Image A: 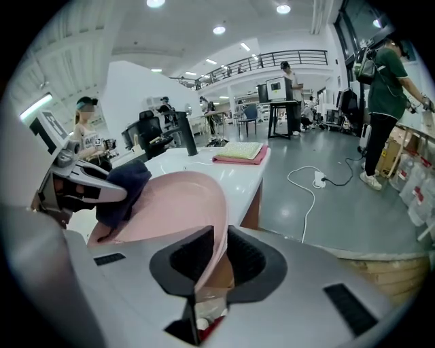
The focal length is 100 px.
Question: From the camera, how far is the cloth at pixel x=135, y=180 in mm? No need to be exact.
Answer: 162 millimetres

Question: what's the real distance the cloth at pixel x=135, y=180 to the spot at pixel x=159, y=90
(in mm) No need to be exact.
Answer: 4007 millimetres

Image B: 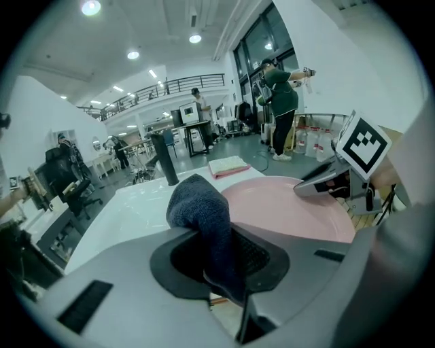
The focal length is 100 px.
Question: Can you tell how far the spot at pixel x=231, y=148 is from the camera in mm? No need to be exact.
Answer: 2530 millimetres

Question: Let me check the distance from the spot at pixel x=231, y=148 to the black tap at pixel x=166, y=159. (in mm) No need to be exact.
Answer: 2335 millimetres

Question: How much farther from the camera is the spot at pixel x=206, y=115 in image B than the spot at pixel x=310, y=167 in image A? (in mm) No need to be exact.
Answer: 1440 millimetres

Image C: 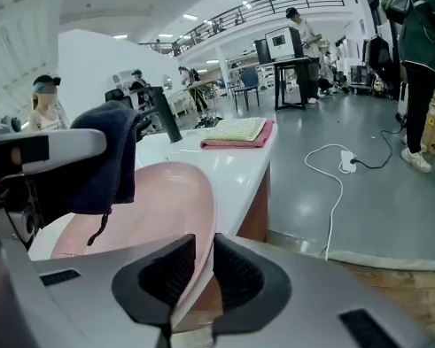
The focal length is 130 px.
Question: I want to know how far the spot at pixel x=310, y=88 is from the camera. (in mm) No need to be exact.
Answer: 1732 millimetres

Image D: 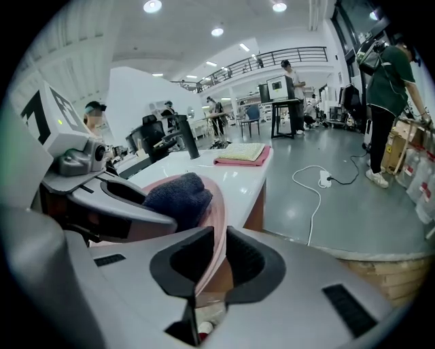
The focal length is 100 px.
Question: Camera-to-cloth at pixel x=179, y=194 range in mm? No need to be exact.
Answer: 116 millimetres

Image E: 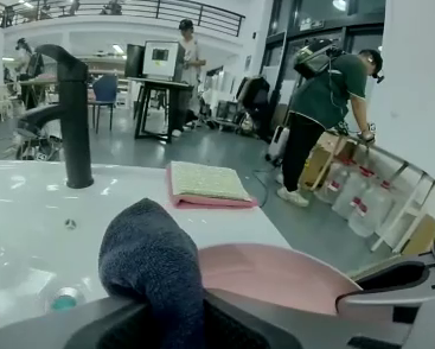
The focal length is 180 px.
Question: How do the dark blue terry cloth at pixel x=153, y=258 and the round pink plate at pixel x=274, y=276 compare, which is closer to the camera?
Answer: The dark blue terry cloth

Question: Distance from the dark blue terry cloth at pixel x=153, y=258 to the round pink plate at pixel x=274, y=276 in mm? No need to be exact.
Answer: 136 millimetres

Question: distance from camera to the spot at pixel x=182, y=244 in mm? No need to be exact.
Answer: 93 millimetres

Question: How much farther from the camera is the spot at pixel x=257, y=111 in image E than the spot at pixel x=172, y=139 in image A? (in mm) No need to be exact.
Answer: 2105 millimetres

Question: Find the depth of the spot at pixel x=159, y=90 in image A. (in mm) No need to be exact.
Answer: 2459 millimetres

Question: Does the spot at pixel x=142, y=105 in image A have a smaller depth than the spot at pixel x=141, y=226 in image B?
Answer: No

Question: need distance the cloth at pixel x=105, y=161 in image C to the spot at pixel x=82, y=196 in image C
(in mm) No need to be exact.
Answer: 40 millimetres

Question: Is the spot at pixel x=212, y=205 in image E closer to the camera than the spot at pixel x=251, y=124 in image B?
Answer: Yes

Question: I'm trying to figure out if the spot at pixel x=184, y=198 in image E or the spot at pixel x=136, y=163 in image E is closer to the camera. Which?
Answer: The spot at pixel x=184, y=198 in image E

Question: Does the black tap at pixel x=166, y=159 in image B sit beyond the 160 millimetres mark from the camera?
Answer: Yes

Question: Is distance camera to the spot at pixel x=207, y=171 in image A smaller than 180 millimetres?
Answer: No

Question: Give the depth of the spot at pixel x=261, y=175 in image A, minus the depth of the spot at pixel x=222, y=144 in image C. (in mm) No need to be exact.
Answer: -57 millimetres

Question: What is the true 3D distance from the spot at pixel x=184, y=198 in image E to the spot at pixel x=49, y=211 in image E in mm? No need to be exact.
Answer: 190 millimetres

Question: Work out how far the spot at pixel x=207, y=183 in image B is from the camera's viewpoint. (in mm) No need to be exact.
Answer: 114 millimetres

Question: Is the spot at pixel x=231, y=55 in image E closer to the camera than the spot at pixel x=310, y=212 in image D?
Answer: No

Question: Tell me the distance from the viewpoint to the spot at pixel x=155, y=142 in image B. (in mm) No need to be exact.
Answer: 287 millimetres

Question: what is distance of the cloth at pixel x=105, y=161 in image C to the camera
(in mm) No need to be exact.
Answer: 101 millimetres

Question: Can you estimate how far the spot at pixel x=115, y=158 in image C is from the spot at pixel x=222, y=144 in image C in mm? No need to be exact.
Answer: 211 millimetres

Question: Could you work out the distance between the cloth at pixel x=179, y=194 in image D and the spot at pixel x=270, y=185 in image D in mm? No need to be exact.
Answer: 928 millimetres

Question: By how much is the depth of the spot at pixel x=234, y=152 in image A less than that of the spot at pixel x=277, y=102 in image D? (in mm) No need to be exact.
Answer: 1241 millimetres

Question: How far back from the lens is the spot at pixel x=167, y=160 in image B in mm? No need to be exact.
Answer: 327 millimetres

